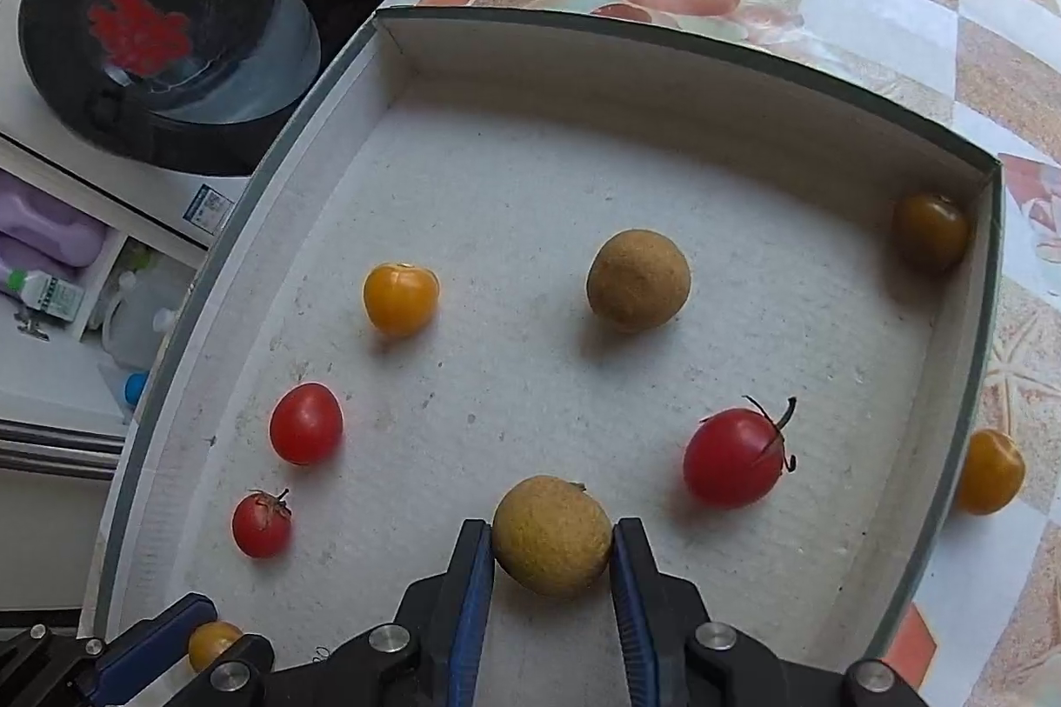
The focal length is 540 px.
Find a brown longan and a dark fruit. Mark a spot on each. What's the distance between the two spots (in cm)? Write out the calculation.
Brown longan: at (552, 535), depth ≈ 10.9 cm
Dark fruit: at (929, 231), depth ≈ 10.8 cm
Difference in the image plane ≈ 12.1 cm
Depth difference = 10.9 - 10.8 = 0.1 cm
Distance = √(difference in the image plane² + depth difference²) = √(12.1² + 0.1²) = 12.1 cm
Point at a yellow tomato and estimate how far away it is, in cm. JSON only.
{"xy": [399, 299], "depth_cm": 13.7}
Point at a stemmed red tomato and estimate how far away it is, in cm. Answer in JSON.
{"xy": [733, 457], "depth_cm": 10.8}
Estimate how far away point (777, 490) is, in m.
0.122
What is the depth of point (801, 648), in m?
0.113
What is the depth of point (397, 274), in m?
0.137
